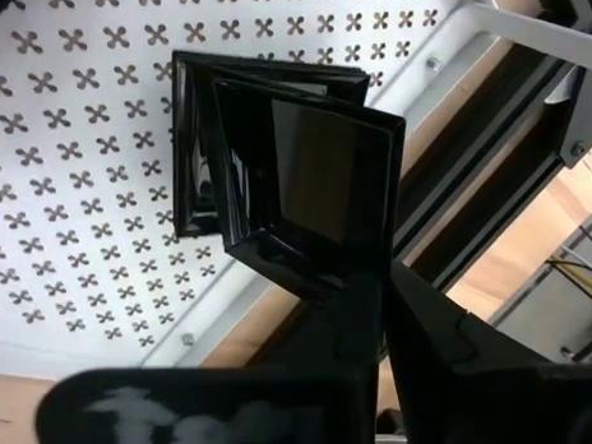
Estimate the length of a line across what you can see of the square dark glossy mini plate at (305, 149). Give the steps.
Physical span ≈ 5.8 cm
Edges: (278, 284), (298, 90)
Span in the image = √((298 − 278)² + (284 − 90)²) = 195 px
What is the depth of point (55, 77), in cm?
12.2
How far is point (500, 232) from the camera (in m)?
0.244
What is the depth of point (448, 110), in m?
0.190
